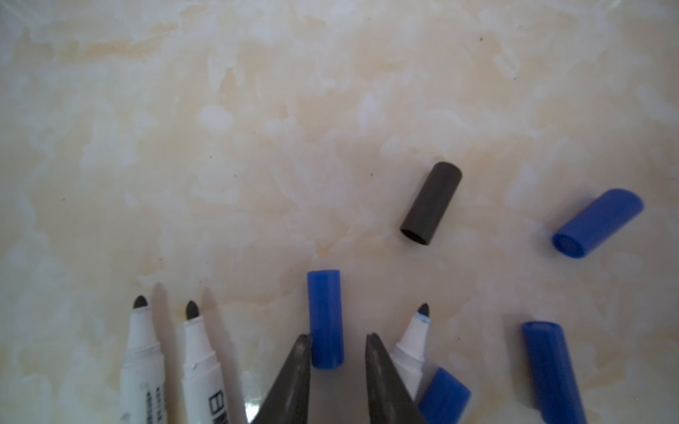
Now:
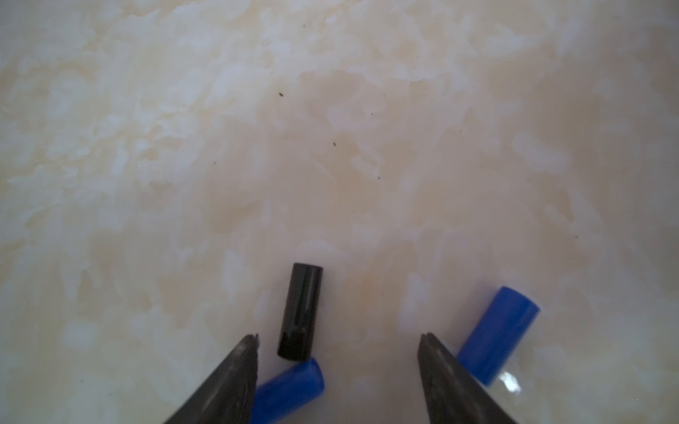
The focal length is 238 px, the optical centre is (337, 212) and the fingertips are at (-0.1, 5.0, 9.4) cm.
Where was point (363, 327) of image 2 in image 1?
[475, 191]
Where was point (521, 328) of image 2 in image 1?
[625, 217]
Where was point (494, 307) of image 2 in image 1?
[602, 200]
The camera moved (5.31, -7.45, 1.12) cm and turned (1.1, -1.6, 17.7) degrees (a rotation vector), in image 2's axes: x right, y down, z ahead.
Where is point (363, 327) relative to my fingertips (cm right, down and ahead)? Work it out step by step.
Match in image 1: (475, 191)
Lens distortion: small
With the camera's turn undone = (475, 191) rotated by (-1.1, 1.6, -17.7) degrees = (471, 153)
Parallax in y = 153 − 327 = -174 px
Pixels from centre = 153 − 212 = -59 px
Depth = (focal length × move down − pixels from centre × move ahead) / parallax = (238 × (-7.45) − (-59) × 1.12) / (-174) = (-1773.1 − (-66.08)) / (-174) = -1707.02 / (-174) = 9.8 cm
Right of the camera ≈ 1.1 cm
Down from the camera ≈ 4.4 cm
From the fingertips = (right, down, depth) − fingertips = (1.1, 4.4, 9.8) − (-0.1, 5.0, 9.4) = (1.2, -0.6, 0.4) cm
Between the fingers? maybe
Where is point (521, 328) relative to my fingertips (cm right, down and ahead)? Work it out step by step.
Match in image 1: (625, 217)
Lens distortion: small
With the camera's turn undone = (625, 217) rotated by (-1.1, 1.6, -17.7) degrees = (629, 130)
Parallax in y = 130 − 328 = -198 px
Pixels from centre = 130 − 212 = -82 px
Depth = (focal length × move down − pixels from centre × move ahead) / parallax = (238 × (-7.45) − (-82) × 1.12) / (-198) = (-1773.1 − (-91.84)) / (-198) = -1681.26 / (-198) = 8.5 cm
Right of the camera ≈ 6.6 cm
Down from the camera ≈ 3.9 cm
From the fingertips = (right, down, depth) − fingertips = (6.6, 3.9, 8.5) − (-0.1, 5.0, 9.4) = (6.7, -1.1, -0.9) cm
Between the fingers? no
